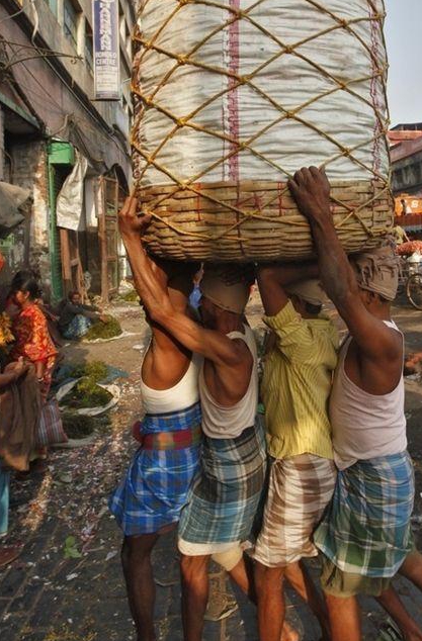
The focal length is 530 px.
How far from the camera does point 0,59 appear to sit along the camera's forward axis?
297 inches

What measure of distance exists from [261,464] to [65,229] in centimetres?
1009

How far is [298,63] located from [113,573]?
9.94 ft

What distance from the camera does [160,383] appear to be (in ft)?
7.78

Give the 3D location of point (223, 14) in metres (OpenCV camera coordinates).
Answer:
(0.04, -0.95, 1.60)

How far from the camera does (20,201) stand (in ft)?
17.0

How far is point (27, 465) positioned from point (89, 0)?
1459 cm

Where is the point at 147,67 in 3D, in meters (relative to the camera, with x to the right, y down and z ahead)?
(-0.22, -0.87, 1.80)

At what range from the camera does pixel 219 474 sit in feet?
7.42

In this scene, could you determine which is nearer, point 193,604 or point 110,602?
point 193,604

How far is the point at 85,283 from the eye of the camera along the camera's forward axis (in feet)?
46.1

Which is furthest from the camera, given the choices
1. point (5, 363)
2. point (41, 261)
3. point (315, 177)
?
point (41, 261)

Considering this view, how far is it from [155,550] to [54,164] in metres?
9.13

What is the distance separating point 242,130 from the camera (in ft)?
5.17

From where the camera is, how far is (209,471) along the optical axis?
2.31 m

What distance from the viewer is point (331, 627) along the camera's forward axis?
7.39ft

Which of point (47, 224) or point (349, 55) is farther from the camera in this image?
point (47, 224)

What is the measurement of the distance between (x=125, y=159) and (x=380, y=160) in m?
22.7

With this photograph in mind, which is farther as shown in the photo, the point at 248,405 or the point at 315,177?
the point at 248,405

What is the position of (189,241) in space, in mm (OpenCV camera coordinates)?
(-66, -250, 1655)

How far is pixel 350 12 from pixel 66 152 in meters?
9.96

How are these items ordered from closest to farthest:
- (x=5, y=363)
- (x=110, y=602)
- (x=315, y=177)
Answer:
(x=315, y=177), (x=110, y=602), (x=5, y=363)

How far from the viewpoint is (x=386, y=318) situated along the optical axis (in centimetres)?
213
